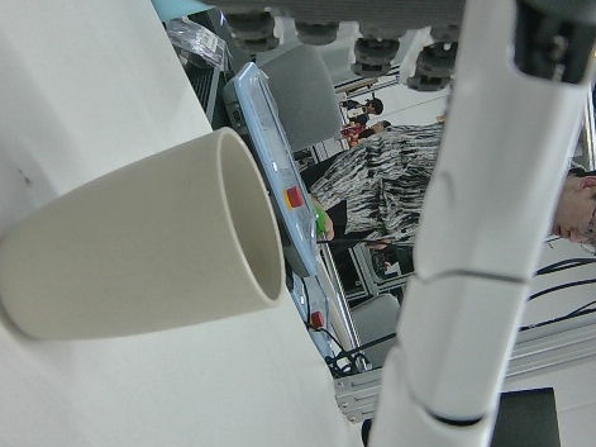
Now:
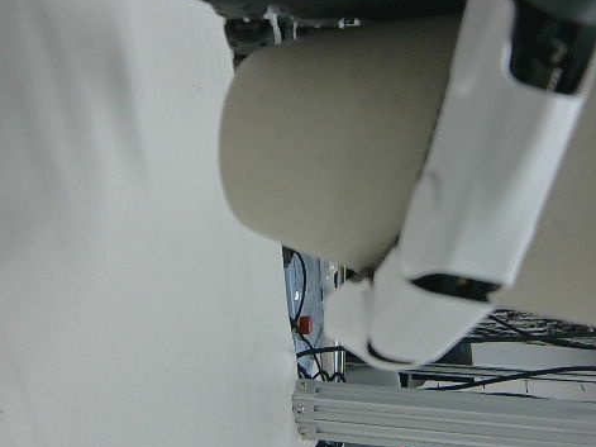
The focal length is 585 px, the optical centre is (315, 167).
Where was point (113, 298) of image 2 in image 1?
[224, 446]
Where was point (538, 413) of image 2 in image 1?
[524, 343]
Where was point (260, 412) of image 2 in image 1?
[320, 429]
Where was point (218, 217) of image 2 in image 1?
[250, 321]
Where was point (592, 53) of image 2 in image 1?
on the gripper
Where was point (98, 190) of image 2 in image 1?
[191, 387]
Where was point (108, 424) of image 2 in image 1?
out of view
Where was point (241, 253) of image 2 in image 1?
[270, 330]
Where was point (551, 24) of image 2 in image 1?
on the gripper
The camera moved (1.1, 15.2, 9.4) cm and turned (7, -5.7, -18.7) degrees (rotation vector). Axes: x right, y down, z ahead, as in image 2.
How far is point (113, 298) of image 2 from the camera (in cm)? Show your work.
Match in image 1: (224, 446)
Lens distortion: small
Corrected for the turn = (224, 446) rotated by (-7, 5.7, 18.7) degrees = (178, 494)
Parallax in y = 494 − 298 = 196 px
Pixels from centre = 494 − 167 = 327 px
Depth = (focal length × move down − pixels from centre × move ahead) ÷ parallax = (585 × 15.2 − 327 × 9.4) ÷ 196 = (8892 − 3073.8) ÷ 196 = 5818.2 ÷ 196 = 29.7 cm
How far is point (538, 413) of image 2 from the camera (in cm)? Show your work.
Match in image 1: (524, 343)
Lens distortion: small
Corrected for the turn = (524, 343) rotated by (-7, 5.7, 18.7) degrees = (517, 506)
Parallax in y = 506 − 413 = 93 px
Pixels from centre = 506 − 167 = 339 px
Depth = (focal length × move down − pixels from centre × move ahead) ÷ parallax = (585 × 15.2 − 339 × 9.4) ÷ 93 = (8892 − 3186.6) ÷ 93 = 5705.4 ÷ 93 = 61.3 cm
